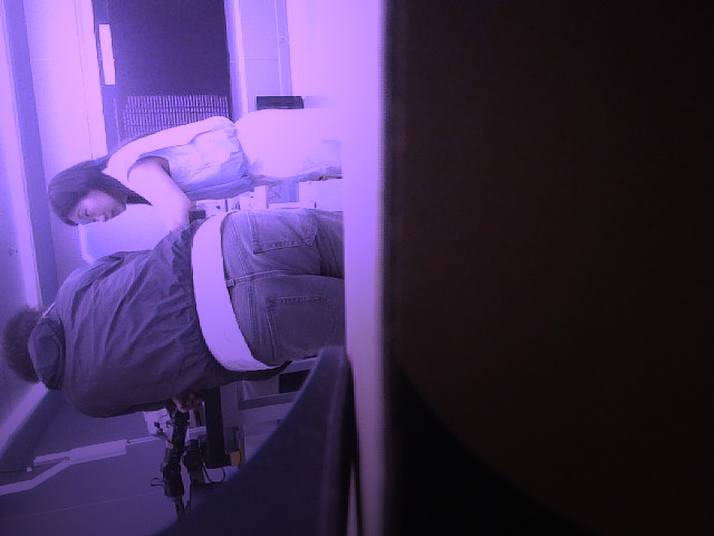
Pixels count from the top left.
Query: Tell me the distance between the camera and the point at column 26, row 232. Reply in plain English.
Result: The distance from the camera to the point at column 26, row 232 comes out to 360cm.
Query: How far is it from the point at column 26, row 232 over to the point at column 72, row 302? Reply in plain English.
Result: Measured in 3D, the distance from the point at column 26, row 232 to the point at column 72, row 302 is 278cm.
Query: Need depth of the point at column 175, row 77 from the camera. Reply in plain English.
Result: The distance between the lens and the point at column 175, row 77 is 352cm.
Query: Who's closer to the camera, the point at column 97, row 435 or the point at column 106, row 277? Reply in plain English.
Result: Of the point at column 106, row 277 and the point at column 97, row 435, the one nearer the lens is the point at column 106, row 277.
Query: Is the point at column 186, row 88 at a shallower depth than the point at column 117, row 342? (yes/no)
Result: no
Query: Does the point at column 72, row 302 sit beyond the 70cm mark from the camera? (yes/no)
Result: yes
